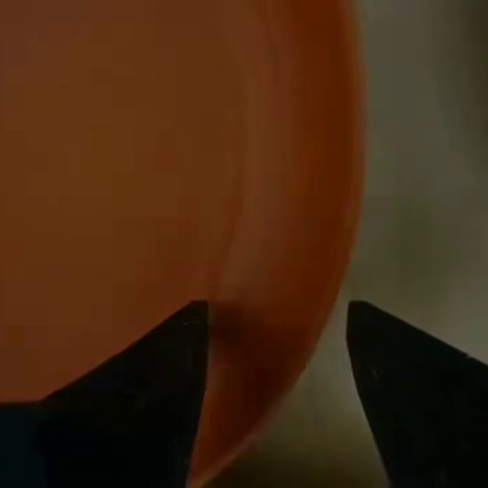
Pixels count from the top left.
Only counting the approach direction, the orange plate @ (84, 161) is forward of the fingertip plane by 0.018 m.
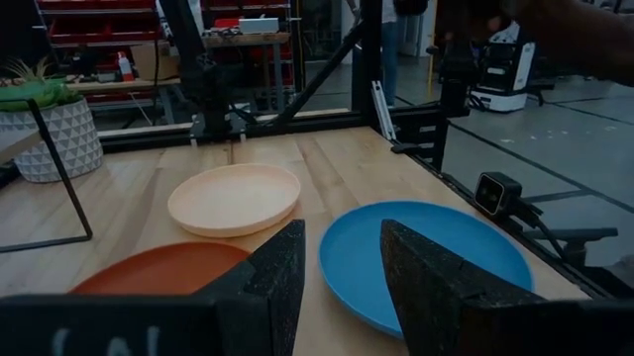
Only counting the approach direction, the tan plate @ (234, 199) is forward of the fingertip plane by 0.351 m.
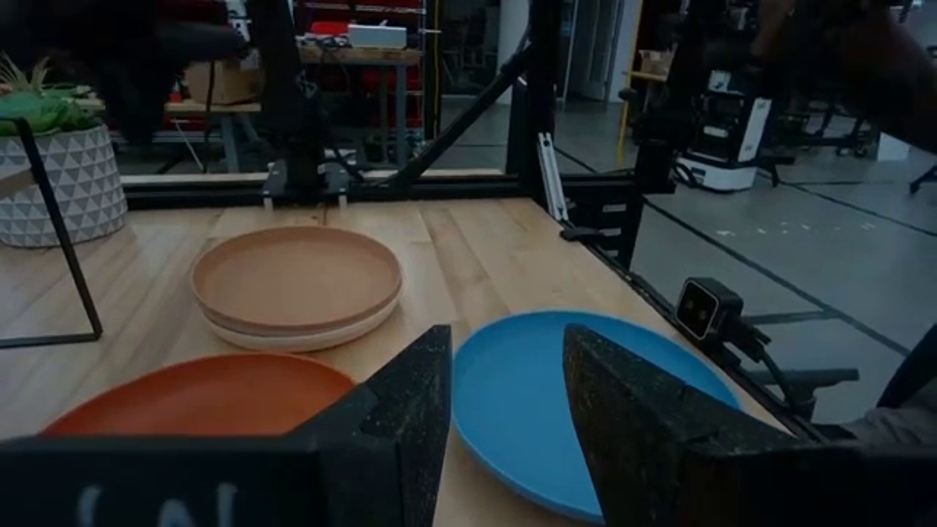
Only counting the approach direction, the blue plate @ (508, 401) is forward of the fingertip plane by 0.192 m.
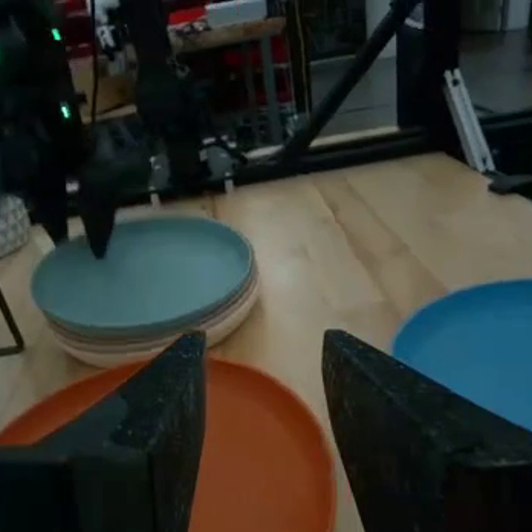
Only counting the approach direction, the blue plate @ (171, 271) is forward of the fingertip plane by 0.331 m.
